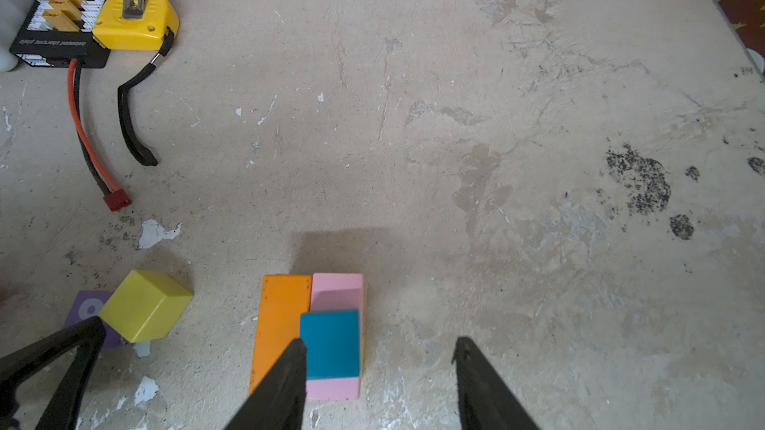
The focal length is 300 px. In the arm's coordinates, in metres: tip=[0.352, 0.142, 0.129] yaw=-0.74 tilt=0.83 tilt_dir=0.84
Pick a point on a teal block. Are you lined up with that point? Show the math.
Teal block: at (329, 330)
Spot straight below the gripper: (378, 331)
Error right in the picture: about -0.025 m
Error up in the picture: about 0.003 m
Picture right, in the arm's axes = (cos(yaw), sin(yaw)) = (cos(-0.74), sin(-0.74)) = (0.738, -0.674)
Picture up, in the arm's axes = (-sin(yaw), cos(yaw)) = (0.674, 0.738)
Move = error right * picture right + error up * picture up = -0.025 * (0.738, -0.674) + 0.003 * (0.674, 0.738) = (-0.016, 0.019) m
New position = tip + move = (0.352, 0.142) + (-0.016, 0.019) = (0.336, 0.161) m
Length of the move = sqrt((-0.016)^2 + 0.019^2) = 0.025 m
Lined up (within 0.02 m)? 0.025 >= 0.02, so no
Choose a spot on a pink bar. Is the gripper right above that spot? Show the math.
Pink bar: at (341, 389)
Spot straight below the gripper: (378, 331)
Error right in the picture: about -0.020 m
Error up in the picture: about -0.025 m
Picture right, in the arm's axes = (cos(yaw), sin(yaw)) = (cos(-0.74), sin(-0.74)) = (0.738, -0.674)
Picture up, in the arm's axes = (-sin(yaw), cos(yaw)) = (0.674, 0.738)
Move = error right * picture right + error up * picture up = -0.020 * (0.738, -0.674) + (-0.025) * (0.674, 0.738) = (-0.032, -0.005) m
New position = tip + move = (0.352, 0.142) + (-0.032, -0.005) = (0.320, 0.137) m
Length of the move = sqrt((-0.032)^2 + (-0.005)^2) = 0.032 m
Lined up (within 0.02 m)? 0.032 >= 0.02, so no
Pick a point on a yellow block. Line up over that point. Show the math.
Yellow block: at (142, 310)
Spot straight below the gripper: (378, 331)
Error right in the picture: about -0.143 m
Error up in the picture: about 0.013 m
Picture right, in the arm's axes = (cos(yaw), sin(yaw)) = (cos(-0.74), sin(-0.74)) = (0.738, -0.674)
Picture up, in the arm's axes = (-sin(yaw), cos(yaw)) = (0.674, 0.738)
Move = error right * picture right + error up * picture up = -0.143 * (0.738, -0.674) + 0.013 * (0.674, 0.738) = (-0.097, 0.106) m
New position = tip + move = (0.352, 0.142) + (-0.097, 0.106) = (0.255, 0.248) m
Length of the move = sqrt((-0.097)^2 + 0.106^2) = 0.144 m
Lined up before the move (within 0.02 m)? 0.144 >= 0.02, so no
